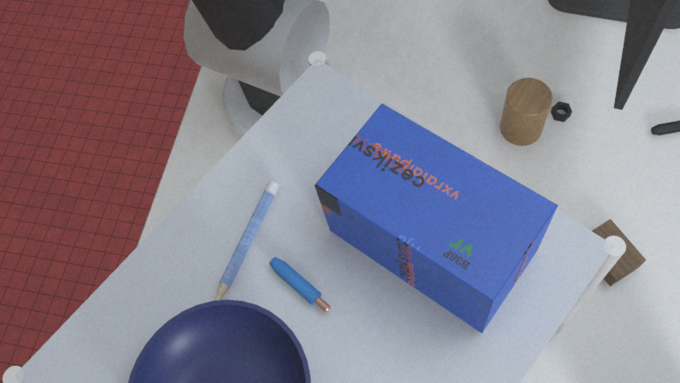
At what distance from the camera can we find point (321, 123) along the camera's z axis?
0.48 m

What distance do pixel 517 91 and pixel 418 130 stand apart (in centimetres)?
33.7

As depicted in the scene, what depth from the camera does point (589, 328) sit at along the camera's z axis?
2.095ft

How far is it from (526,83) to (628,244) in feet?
0.63

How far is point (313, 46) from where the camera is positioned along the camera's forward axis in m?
0.67

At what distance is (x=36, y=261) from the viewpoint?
1.74m

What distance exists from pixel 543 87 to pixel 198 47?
1.163 feet

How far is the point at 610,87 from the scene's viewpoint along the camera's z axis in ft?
2.46

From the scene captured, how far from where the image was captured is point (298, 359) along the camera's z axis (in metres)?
0.39

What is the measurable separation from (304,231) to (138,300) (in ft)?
0.39

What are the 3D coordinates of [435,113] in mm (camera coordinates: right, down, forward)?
(111, -90, 761)

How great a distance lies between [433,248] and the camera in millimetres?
354

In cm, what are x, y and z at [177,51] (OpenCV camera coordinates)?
(-48.6, -41.7, 198.3)

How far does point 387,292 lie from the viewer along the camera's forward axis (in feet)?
1.38

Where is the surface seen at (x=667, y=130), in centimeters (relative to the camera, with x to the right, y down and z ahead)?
(35.6, -6.6, 70.7)

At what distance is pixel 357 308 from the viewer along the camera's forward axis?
419 millimetres

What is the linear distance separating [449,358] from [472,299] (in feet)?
0.20

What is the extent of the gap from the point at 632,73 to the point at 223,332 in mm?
408
